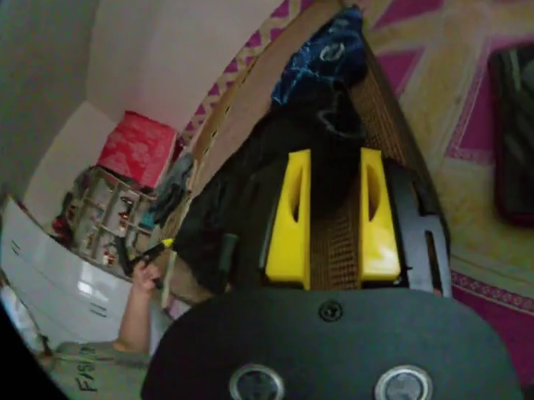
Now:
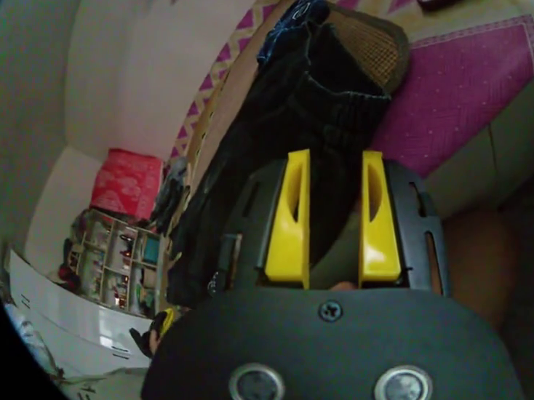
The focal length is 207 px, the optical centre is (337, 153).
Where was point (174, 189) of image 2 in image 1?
[175, 192]
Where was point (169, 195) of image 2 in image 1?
[170, 194]
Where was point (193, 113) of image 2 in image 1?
[213, 93]
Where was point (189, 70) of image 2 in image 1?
[215, 50]
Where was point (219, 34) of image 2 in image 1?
[251, 19]
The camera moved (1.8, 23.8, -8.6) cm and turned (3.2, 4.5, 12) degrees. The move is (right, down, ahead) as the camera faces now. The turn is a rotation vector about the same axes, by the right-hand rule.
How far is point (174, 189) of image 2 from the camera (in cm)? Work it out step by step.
Match in image 1: (175, 192)
Lens distortion: too large to triangulate
Depth ~ 85.1 cm
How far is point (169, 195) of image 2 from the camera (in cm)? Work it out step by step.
Match in image 1: (170, 194)
Lens distortion: too large to triangulate
Depth ~ 85.1 cm
